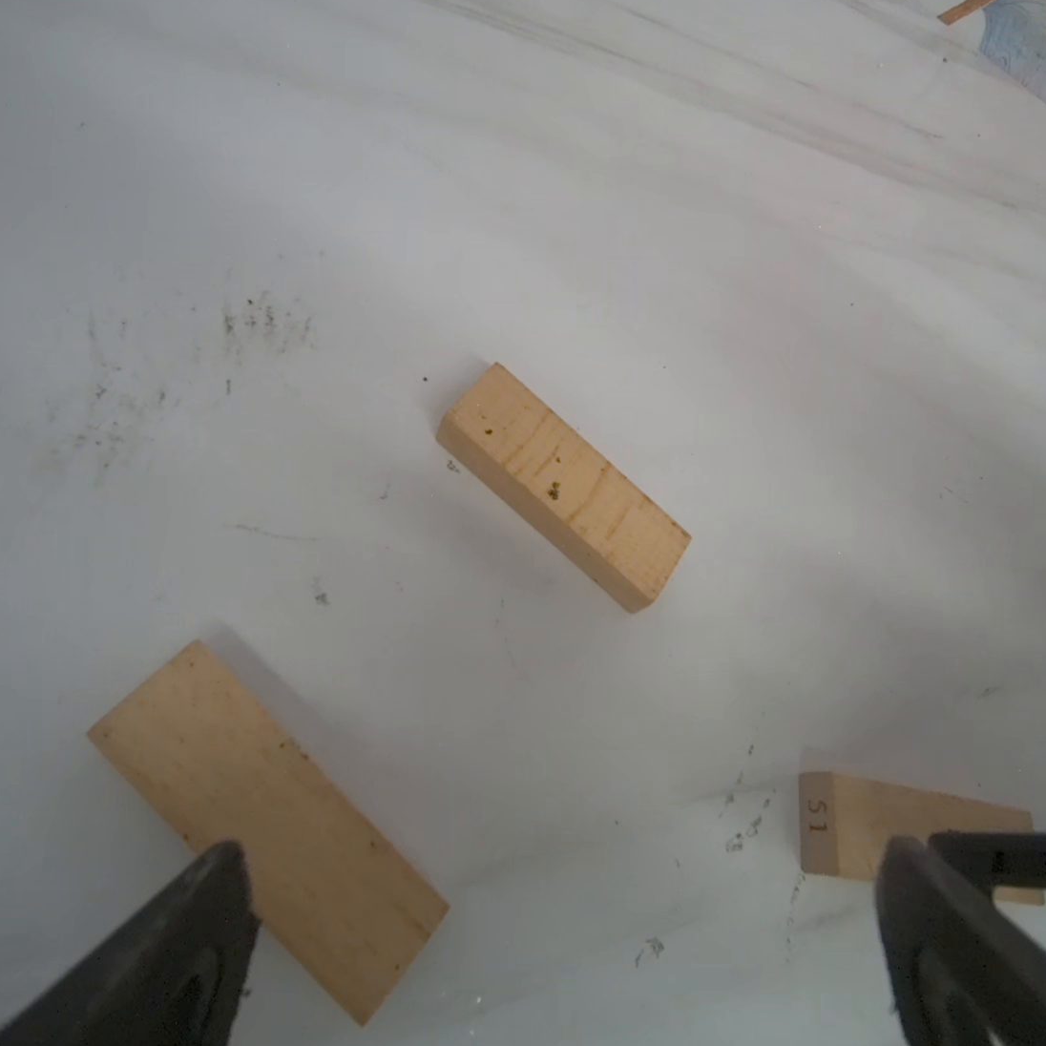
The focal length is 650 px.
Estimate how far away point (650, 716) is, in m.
0.181
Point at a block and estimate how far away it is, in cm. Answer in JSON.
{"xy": [191, 737], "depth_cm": 12.8}
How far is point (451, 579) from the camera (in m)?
0.174
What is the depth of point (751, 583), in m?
0.209
